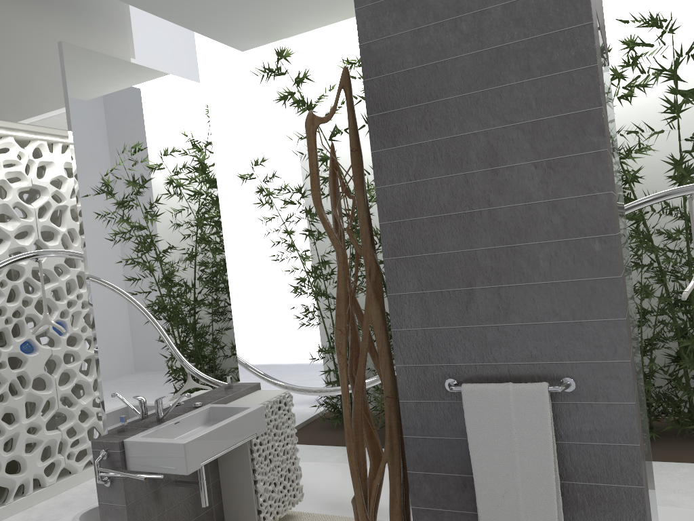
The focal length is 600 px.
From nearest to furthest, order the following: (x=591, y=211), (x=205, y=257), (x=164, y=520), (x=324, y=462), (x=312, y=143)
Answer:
(x=591, y=211)
(x=312, y=143)
(x=164, y=520)
(x=205, y=257)
(x=324, y=462)

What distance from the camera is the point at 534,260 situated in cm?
200

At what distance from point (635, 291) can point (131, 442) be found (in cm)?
407

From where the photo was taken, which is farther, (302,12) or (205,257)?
(302,12)

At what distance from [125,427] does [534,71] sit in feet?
8.41

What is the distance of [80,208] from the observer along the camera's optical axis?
3012 millimetres

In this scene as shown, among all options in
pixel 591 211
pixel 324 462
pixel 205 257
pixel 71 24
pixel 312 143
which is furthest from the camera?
pixel 71 24

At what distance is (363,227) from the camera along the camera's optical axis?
7.85ft

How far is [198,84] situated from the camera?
3913 mm

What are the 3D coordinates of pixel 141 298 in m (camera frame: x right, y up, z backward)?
(-1.13, -0.21, -3.31)

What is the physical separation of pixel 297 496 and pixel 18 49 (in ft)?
13.4

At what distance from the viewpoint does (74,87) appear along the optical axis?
3046 mm

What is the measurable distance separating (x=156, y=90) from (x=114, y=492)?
223 cm

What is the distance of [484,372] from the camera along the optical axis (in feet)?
6.88

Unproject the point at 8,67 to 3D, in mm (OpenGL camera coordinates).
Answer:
(-2669, 1520, -4739)

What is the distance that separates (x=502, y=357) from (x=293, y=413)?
2.07m

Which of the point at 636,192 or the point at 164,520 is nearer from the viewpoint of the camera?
the point at 164,520

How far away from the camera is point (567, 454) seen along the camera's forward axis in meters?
1.99

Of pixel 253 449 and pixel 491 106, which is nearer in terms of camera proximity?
pixel 491 106

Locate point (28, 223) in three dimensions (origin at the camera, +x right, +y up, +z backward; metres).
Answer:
(-2.76, 0.32, -5.20)

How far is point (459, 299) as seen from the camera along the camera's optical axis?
2.12 meters

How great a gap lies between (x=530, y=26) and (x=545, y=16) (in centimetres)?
5

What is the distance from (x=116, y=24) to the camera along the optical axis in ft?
19.0
